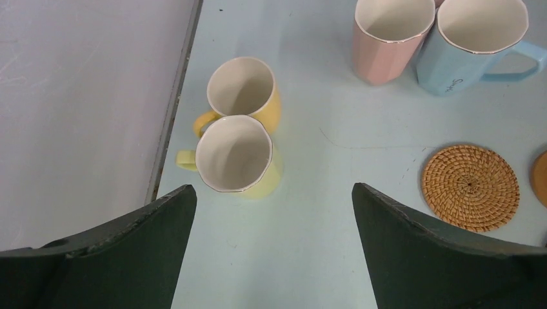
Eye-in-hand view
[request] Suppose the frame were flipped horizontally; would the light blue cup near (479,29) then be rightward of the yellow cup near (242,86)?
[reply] no
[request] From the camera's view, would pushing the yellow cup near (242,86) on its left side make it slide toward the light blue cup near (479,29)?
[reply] yes
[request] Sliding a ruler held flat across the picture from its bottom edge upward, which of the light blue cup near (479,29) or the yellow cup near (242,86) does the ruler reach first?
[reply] the yellow cup
